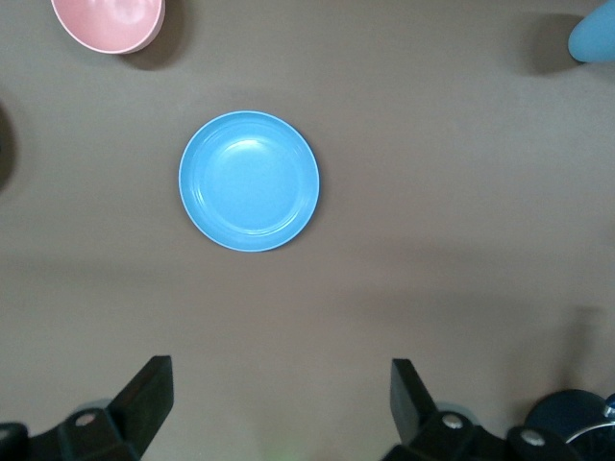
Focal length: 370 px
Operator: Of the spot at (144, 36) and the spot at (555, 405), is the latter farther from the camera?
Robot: yes
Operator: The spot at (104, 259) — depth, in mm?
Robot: 574 millimetres
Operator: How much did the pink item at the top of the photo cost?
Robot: The photo does not reveal the price of the pink item.
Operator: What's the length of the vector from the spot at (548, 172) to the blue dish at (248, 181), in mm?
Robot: 438 millimetres
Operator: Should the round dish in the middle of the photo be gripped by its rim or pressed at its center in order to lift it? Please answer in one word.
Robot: Rim
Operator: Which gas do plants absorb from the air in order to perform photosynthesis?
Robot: Carbon dioxide
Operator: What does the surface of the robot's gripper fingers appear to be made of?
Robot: The gripper fingers appear to be made of black plastic or coated metal.
